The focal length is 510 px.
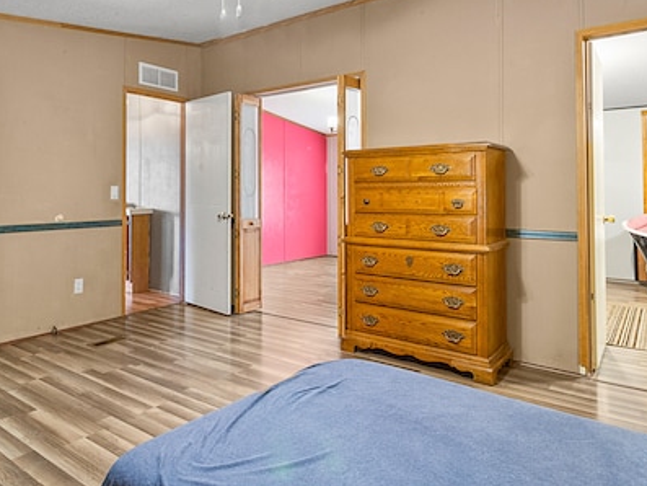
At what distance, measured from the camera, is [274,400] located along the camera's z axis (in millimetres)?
1436

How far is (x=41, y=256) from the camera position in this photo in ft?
12.9

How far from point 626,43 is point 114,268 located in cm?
483

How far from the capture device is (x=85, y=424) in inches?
97.1

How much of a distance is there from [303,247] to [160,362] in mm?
6116

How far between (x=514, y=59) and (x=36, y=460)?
11.7 feet

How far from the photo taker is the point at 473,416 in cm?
140

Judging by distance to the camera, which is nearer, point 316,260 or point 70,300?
point 70,300

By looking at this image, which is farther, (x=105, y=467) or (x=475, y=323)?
(x=475, y=323)

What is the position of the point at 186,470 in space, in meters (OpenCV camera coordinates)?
(-0.29, 0.47, 1.07)

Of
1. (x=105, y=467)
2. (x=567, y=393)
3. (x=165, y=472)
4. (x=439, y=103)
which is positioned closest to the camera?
(x=165, y=472)

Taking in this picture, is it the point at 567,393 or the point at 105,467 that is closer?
the point at 105,467

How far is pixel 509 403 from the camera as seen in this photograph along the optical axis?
4.96 ft

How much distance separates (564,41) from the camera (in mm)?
3299

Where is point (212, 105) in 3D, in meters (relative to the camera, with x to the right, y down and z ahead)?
(-1.09, -1.35, 4.76)

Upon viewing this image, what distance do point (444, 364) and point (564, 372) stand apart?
722mm

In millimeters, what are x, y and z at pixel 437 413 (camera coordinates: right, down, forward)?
(284, 436, 1400)

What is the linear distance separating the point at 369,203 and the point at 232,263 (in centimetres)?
173

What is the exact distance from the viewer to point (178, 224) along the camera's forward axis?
5.30 metres

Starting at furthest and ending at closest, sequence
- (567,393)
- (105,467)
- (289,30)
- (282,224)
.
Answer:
(282,224) → (289,30) → (567,393) → (105,467)

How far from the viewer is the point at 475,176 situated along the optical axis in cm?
323

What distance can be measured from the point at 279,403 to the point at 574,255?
261 centimetres

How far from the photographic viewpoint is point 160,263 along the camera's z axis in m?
5.64
